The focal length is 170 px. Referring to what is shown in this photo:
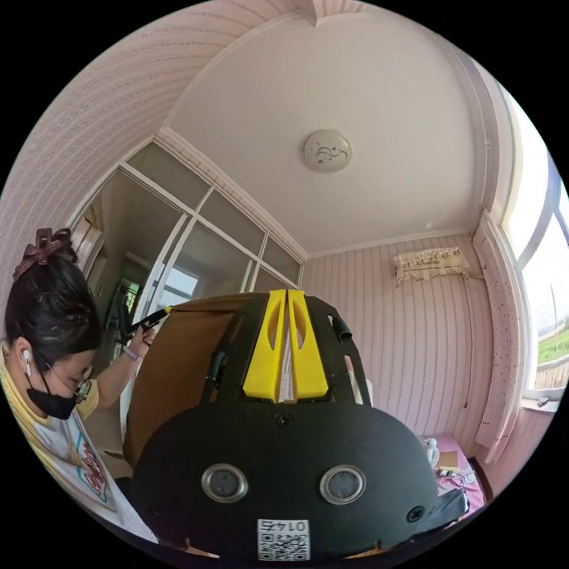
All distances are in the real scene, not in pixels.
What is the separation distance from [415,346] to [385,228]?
1560 mm

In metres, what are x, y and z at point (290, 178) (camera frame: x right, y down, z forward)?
(0.064, -1.268, 1.628)

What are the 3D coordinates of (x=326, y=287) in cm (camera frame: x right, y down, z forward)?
(63.8, -5.6, 252.5)

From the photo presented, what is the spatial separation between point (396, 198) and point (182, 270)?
2.503 meters

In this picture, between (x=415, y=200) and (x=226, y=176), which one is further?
(x=226, y=176)

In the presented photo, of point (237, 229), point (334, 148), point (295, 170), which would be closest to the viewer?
point (334, 148)

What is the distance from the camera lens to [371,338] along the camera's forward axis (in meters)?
1.882

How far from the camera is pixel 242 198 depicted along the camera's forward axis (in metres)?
1.919

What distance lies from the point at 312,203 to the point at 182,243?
158.4 cm

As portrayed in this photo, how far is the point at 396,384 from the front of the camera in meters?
1.508

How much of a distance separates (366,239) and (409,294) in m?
1.011

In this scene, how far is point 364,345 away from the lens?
74.86 inches

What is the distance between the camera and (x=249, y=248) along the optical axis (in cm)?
216.3

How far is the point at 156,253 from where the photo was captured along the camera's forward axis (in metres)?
1.346

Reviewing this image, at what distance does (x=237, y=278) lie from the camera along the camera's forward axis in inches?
80.83

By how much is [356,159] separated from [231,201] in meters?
1.553

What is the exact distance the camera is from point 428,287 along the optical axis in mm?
1596

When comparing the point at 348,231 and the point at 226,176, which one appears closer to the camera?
the point at 226,176

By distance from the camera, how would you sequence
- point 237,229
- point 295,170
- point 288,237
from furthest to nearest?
1. point 288,237
2. point 237,229
3. point 295,170

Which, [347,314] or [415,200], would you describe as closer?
[415,200]

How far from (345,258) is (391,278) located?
0.794m

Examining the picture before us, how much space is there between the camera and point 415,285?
171.2cm

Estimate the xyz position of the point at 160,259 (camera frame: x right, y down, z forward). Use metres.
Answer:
(-1.223, -0.304, 1.359)
